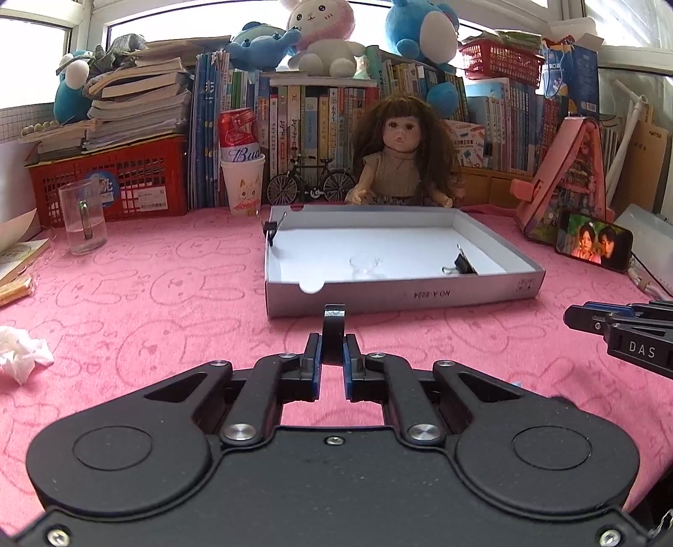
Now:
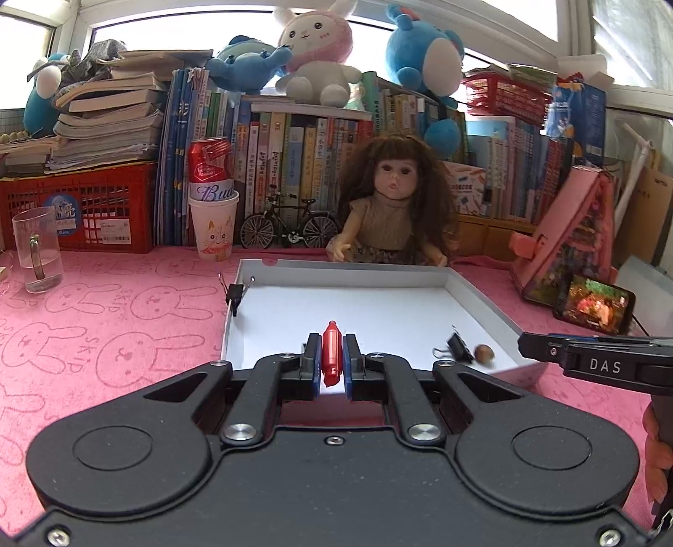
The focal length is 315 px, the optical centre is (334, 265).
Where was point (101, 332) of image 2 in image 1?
[151, 271]
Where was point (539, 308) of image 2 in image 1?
[541, 245]
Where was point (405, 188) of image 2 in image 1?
[410, 141]
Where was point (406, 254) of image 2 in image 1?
[416, 200]
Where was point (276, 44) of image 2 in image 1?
[285, 27]
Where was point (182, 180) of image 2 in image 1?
[212, 148]
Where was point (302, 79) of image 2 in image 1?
[312, 56]
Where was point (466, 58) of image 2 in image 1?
[461, 28]
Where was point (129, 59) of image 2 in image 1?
[153, 49]
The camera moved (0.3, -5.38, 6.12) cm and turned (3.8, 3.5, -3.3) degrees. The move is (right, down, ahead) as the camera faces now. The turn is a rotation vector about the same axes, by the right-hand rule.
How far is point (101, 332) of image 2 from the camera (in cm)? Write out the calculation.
Same point in image 1: (151, 271)
Lens distortion: too large to triangulate
Depth by eye ~ 25.3 cm
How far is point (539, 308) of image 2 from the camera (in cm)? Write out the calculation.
Same point in image 1: (541, 245)
Lens distortion: too large to triangulate
Depth by eye ~ 43.7 cm
